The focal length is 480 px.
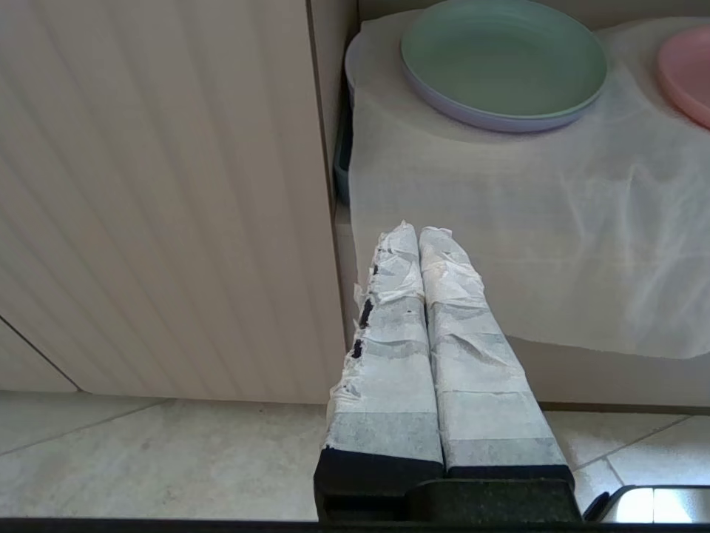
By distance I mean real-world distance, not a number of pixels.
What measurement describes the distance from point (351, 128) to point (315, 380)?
13.78 inches

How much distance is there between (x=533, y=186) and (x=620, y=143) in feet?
0.304

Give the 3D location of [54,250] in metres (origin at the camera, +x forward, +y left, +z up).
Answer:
(0.470, 0.285, 0.015)

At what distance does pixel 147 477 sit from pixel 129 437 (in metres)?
0.073

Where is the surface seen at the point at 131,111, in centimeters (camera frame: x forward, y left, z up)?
(34.3, 15.5, 10.8)

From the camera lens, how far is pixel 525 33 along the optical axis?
512 mm

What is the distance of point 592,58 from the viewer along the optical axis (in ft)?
1.536

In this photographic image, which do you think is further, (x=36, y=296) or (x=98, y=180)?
(x=36, y=296)

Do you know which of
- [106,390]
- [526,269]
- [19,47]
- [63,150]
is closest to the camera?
[19,47]

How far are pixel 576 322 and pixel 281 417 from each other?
47.5 cm

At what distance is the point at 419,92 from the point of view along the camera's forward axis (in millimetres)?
436

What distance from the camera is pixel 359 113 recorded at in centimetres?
43.5

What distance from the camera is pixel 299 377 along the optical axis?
2.131 feet

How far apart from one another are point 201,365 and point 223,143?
14.51 inches

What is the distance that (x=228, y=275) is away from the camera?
48.2cm

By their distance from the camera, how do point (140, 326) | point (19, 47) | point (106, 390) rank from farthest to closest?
point (106, 390), point (140, 326), point (19, 47)

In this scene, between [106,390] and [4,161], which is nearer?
[4,161]

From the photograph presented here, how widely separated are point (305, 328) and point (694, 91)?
0.463 metres

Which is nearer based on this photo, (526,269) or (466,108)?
(466,108)

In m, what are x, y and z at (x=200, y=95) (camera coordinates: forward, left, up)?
(0.329, 0.103, 0.114)

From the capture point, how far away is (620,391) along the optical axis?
0.682 m

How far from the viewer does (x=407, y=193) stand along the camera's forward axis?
42.1 cm

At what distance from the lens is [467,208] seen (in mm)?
420
